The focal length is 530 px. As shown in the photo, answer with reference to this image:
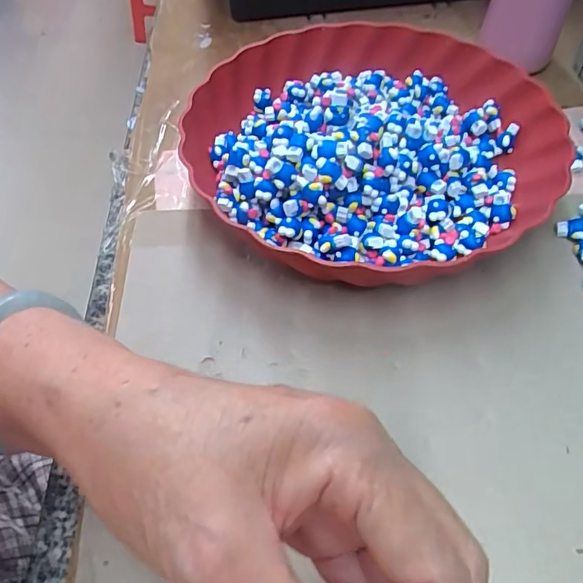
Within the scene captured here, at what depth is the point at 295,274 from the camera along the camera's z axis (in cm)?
32.9

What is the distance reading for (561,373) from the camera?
294 millimetres

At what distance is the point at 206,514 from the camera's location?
12.8 cm

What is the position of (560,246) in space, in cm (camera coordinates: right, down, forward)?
(17.5, -2.9, 34.6)

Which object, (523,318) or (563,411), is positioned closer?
(563,411)

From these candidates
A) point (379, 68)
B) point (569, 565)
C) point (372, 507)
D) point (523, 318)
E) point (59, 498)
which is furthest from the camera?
point (379, 68)

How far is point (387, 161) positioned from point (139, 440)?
239 millimetres

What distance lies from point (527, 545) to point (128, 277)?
269 millimetres

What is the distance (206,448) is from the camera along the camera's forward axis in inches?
5.28

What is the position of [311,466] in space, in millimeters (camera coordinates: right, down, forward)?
(5, 43, 130)

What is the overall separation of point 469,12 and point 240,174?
1.298 ft

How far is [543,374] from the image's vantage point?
0.963 feet

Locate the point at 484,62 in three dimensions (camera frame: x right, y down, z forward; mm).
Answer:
(148, -176, 410)

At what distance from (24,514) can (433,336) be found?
0.889ft

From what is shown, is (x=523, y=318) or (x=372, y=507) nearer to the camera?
(x=372, y=507)

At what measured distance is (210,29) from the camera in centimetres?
51.5

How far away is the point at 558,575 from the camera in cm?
23.0

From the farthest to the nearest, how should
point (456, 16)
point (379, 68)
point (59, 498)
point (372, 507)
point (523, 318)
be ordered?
point (456, 16) → point (379, 68) → point (523, 318) → point (59, 498) → point (372, 507)

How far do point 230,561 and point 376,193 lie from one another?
244 millimetres

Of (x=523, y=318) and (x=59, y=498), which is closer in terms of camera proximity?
(x=59, y=498)

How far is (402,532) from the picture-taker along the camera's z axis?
0.410 feet

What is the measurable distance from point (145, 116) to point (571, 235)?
336 millimetres

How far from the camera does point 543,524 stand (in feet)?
0.79
